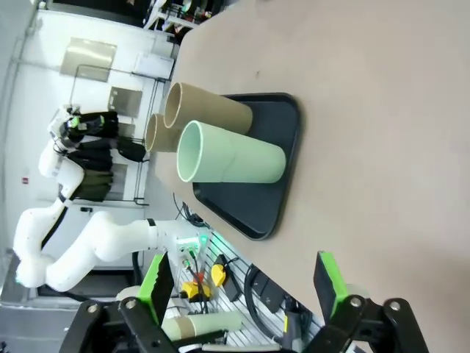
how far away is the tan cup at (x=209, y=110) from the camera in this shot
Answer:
Looks like 460 millimeters.
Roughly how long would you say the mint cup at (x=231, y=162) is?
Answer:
Roughly 174 millimeters at its longest.
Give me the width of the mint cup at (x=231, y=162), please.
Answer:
I'd estimate 74 millimeters.
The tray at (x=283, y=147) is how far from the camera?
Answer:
It's 441 millimeters away.
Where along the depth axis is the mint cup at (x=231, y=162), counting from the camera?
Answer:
Around 367 millimeters.
